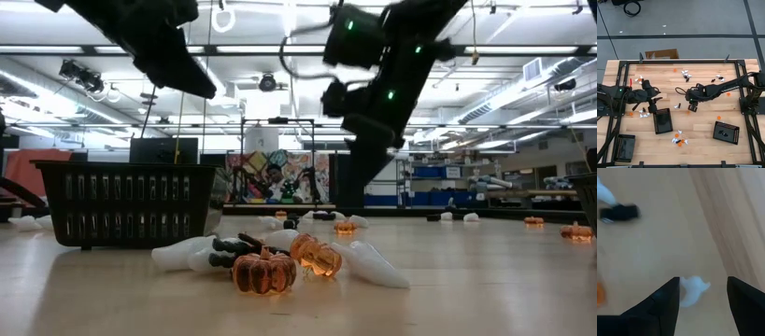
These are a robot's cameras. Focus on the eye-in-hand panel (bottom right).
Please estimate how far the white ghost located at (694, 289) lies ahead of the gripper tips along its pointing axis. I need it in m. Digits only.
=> 0.036
